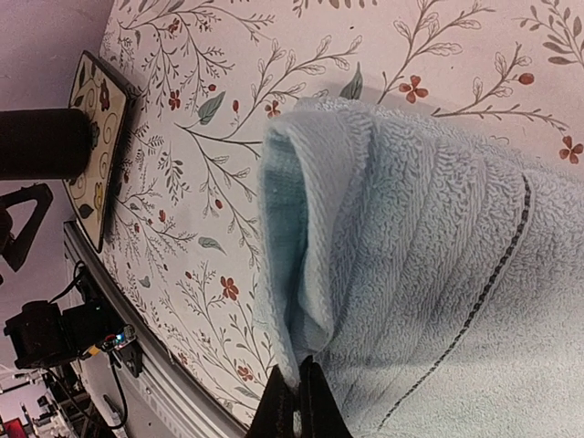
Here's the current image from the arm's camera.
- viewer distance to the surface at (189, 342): 27.5cm.
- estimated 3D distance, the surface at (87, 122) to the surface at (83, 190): 9.4cm.
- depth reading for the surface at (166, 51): 24.3cm.
